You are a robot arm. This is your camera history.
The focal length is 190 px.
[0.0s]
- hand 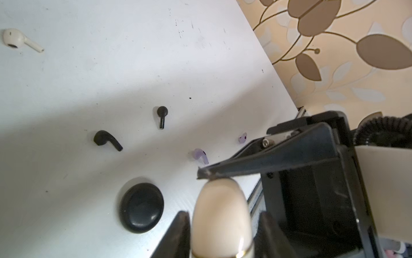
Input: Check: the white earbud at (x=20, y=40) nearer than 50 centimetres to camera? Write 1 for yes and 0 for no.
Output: 1
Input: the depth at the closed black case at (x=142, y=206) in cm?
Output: 22.9 centimetres
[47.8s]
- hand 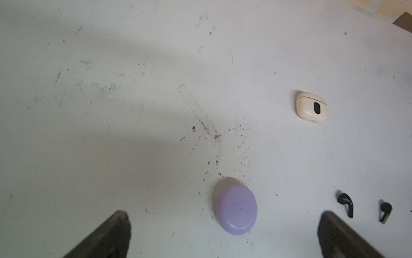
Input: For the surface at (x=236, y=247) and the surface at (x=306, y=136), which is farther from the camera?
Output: the surface at (x=306, y=136)
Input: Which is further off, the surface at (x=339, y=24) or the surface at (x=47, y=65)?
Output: the surface at (x=339, y=24)
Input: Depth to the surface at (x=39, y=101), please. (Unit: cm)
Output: 22.3 centimetres
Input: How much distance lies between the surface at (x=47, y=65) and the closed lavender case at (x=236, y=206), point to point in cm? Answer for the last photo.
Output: 26.2 centimetres
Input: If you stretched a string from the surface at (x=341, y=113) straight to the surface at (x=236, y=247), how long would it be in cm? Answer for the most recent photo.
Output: 28.7 centimetres
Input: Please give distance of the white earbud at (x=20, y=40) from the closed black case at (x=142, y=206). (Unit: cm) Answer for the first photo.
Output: 20.9 centimetres
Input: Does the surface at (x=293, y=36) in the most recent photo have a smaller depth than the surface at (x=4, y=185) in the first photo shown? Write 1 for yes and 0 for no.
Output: 0
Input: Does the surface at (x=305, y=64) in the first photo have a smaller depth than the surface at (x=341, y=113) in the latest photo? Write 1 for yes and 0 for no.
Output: 0
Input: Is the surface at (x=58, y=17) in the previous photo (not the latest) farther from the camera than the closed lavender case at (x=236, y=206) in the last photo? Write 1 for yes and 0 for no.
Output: 1
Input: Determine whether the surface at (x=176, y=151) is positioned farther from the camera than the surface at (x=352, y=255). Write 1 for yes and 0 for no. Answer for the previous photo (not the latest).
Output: 1
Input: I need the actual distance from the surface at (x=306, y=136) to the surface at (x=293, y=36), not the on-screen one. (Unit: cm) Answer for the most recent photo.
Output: 20.4 centimetres
